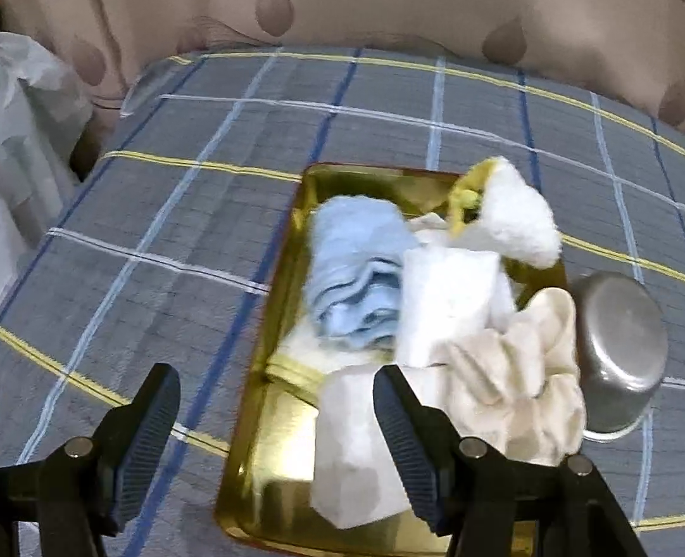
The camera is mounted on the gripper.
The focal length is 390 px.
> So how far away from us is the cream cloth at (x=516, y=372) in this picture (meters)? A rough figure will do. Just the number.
0.15
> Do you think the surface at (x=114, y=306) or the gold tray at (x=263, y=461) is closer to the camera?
gold tray at (x=263, y=461)
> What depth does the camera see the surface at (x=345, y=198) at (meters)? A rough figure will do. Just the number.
0.26
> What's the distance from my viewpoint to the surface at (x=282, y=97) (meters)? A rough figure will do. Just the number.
0.38
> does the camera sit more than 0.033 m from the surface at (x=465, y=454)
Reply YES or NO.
YES
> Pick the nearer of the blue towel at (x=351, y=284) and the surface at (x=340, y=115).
blue towel at (x=351, y=284)
